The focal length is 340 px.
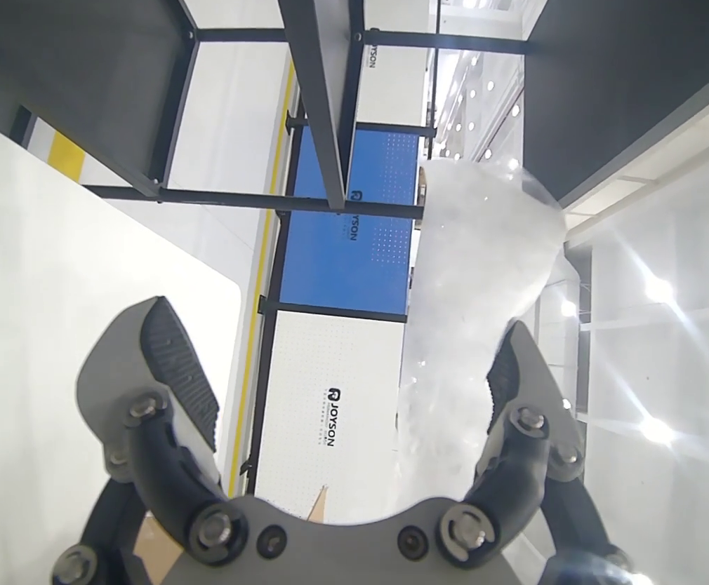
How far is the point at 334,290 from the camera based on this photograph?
2.490m

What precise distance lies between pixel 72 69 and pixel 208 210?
47.45 inches

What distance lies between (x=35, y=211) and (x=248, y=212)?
1992mm

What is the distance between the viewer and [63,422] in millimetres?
219

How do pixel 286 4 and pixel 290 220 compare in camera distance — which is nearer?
pixel 286 4

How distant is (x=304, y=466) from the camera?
2295 millimetres

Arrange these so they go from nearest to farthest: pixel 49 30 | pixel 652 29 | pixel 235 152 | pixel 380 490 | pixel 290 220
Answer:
1. pixel 652 29
2. pixel 49 30
3. pixel 235 152
4. pixel 380 490
5. pixel 290 220

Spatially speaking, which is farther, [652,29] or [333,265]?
[333,265]

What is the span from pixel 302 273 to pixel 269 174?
733 millimetres

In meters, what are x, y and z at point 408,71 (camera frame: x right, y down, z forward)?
(0.410, -1.681, 2.581)

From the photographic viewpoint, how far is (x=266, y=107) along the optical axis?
83.49 inches

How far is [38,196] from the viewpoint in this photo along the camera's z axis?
19.3cm

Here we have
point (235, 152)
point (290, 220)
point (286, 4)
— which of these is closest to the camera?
point (286, 4)

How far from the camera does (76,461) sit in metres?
0.231

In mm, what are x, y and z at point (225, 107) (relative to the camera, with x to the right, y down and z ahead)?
(-614, -883, 1585)

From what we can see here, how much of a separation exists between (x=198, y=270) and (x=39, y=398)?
217mm

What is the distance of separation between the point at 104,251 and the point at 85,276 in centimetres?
2.7

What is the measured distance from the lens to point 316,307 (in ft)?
8.118

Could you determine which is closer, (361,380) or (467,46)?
(467,46)

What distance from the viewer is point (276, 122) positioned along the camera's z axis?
7.774ft

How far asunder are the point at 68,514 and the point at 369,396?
2.238 metres

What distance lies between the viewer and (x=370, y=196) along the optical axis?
2543 mm

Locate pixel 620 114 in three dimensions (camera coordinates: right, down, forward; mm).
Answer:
(290, -195, 362)
